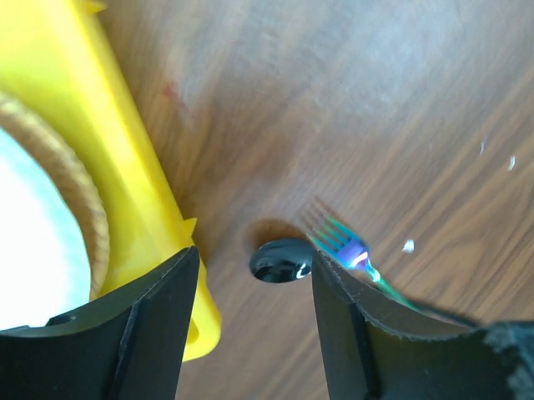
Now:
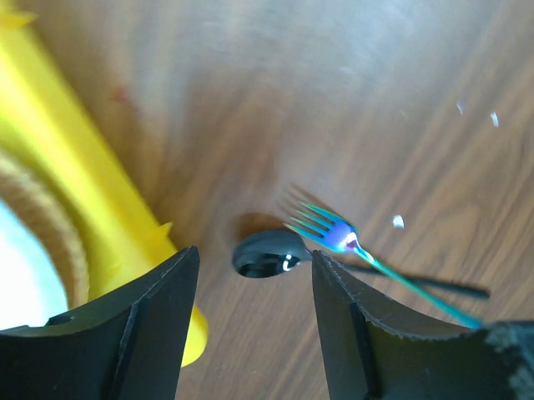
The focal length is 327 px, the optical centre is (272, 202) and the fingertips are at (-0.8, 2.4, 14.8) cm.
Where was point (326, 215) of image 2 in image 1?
[343, 230]
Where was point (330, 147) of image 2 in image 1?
[358, 167]
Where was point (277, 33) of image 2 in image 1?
[326, 55]
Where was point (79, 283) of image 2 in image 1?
[100, 265]
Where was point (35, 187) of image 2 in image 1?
[74, 167]
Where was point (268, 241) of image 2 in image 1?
[286, 248]
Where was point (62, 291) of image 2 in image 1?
[89, 269]
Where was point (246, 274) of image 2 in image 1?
[262, 277]
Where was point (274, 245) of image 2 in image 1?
[291, 253]
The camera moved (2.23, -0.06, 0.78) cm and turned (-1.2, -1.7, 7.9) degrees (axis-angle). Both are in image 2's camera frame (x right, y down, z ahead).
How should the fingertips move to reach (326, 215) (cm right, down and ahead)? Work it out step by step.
In image 1: (343, 230)
Lens distortion: small
Without the rotation = (343, 230) rotated by (1.2, 1.7, -7.9) degrees = (356, 213)
Shift in x = 356 − 326 = 30 px
Pixels from centre = 356 − 272 = 84 px
Depth = (focal length × move right − pixels from centre × move ahead) ÷ shift = (327 × 2.23 − 84 × 0.78) ÷ 30 = (729.21 − 65.52) ÷ 30 = 663.69 ÷ 30 = 22.1 cm
Right of the camera = (x − centre x) × depth ÷ focal length = (326 − 272) × 22.1 ÷ 327 = 3.6 cm
Down from the camera = (y − centre y) × depth ÷ focal length = (215 − 202) × 22.1 ÷ 327 = 0.9 cm
From the fingertips = (right, down, depth) − fingertips = (3.6, 0.9, 22.1) − (-0.8, 2.4, 14.8) = (4.4, -1.5, 7.3) cm
Between the fingers? no
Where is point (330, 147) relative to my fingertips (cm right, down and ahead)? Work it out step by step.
In image 1: (358, 167)
Lens distortion: small
Without the rotation = (358, 167) rotated by (1.2, 1.7, -7.9) degrees = (363, 147)
Shift in x = 363 − 330 = 33 px
Pixels from centre = 363 − 272 = 91 px
Depth = (focal length × move right − pixels from centre × move ahead) ÷ shift = (327 × 2.23 − 91 × 0.78) ÷ 33 = (729.21 − 70.98) ÷ 33 = 658.23 ÷ 33 = 19.9 cm
Right of the camera = (x − centre x) × depth ÷ focal length = (330 − 272) × 19.9 ÷ 327 = 3.5 cm
Down from the camera = (y − centre y) × depth ÷ focal length = (147 − 202) × 19.9 ÷ 327 = -3.3 cm
From the fingertips = (right, down, depth) − fingertips = (3.5, -3.3, 19.9) − (-0.8, 2.4, 14.8) = (4.3, -5.7, 5.1) cm
Between the fingers? no
